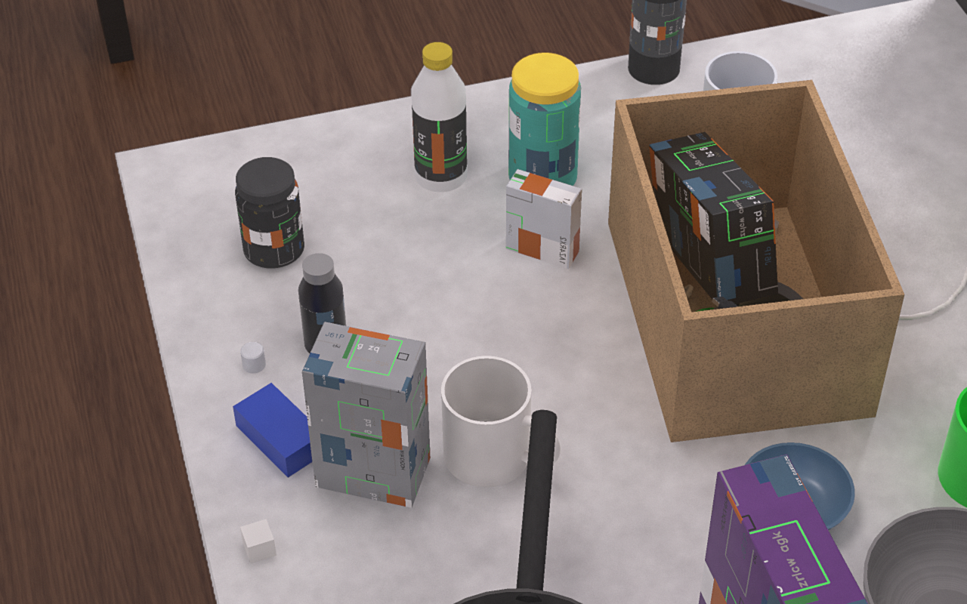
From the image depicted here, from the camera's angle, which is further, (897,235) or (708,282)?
(897,235)

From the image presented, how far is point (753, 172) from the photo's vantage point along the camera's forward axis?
188.7 cm

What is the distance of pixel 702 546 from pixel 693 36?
2.12 meters

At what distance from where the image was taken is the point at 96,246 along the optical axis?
320.9 cm

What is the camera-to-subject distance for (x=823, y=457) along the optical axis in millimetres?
1674

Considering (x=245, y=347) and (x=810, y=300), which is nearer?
(x=810, y=300)

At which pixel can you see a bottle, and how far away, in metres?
[439, 121], 1.883 metres

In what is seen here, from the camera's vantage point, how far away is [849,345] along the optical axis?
1653 mm

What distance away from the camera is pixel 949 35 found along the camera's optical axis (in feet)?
7.01

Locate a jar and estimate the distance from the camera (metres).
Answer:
(269, 212), 1.812 metres

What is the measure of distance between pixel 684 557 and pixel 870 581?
16.6 cm

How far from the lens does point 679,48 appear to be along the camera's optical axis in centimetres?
205.5

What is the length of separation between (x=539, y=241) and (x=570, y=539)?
35.6 cm

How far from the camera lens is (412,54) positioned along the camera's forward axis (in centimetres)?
357.1

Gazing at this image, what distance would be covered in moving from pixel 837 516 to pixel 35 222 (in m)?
1.99

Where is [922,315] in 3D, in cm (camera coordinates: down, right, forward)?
(1.4, 43.9, 182.2)

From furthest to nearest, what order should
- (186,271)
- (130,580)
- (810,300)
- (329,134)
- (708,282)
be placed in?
(130,580) > (329,134) > (186,271) > (708,282) > (810,300)

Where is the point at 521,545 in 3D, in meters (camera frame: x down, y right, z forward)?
(0.200, 0.031, 1.494)

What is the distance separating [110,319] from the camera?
3088 millimetres
